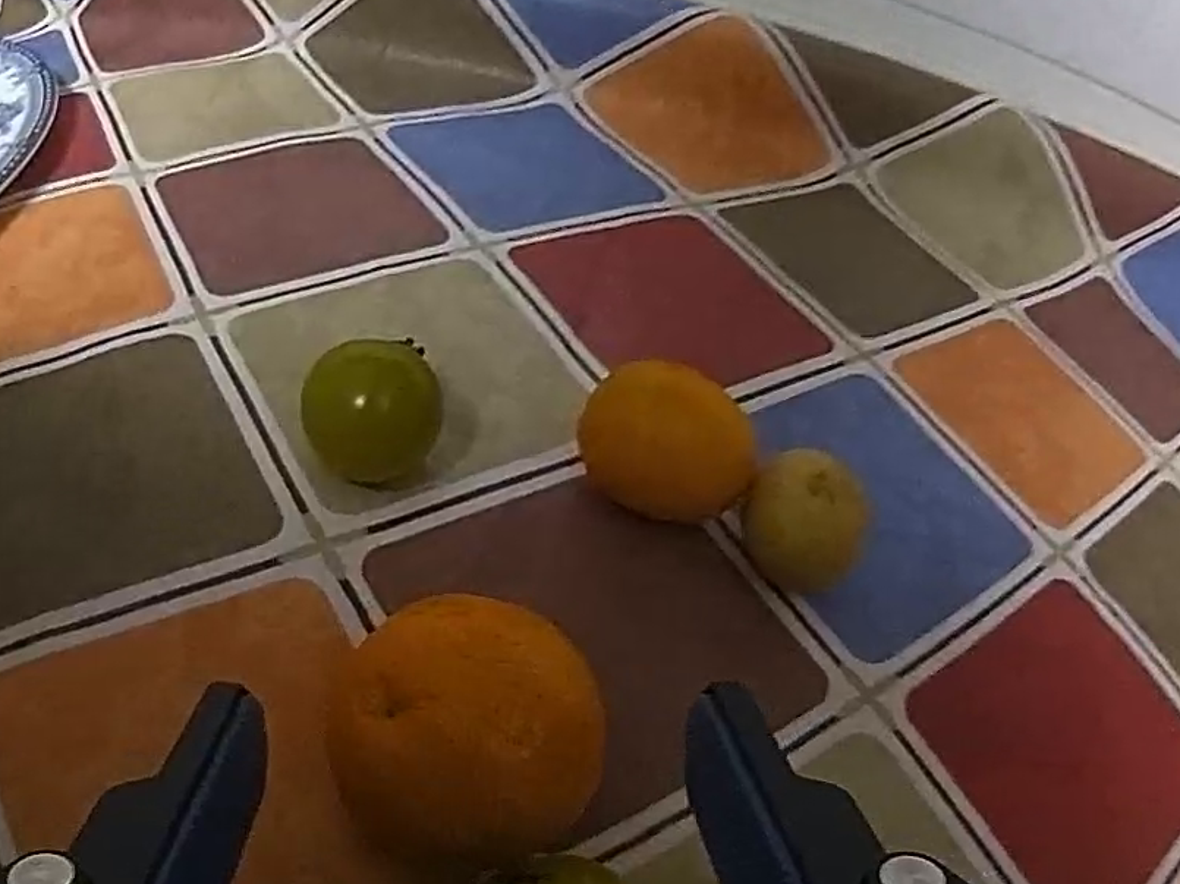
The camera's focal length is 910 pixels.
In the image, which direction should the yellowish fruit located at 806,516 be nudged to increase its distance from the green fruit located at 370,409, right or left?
right
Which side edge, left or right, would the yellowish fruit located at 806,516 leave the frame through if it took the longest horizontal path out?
left
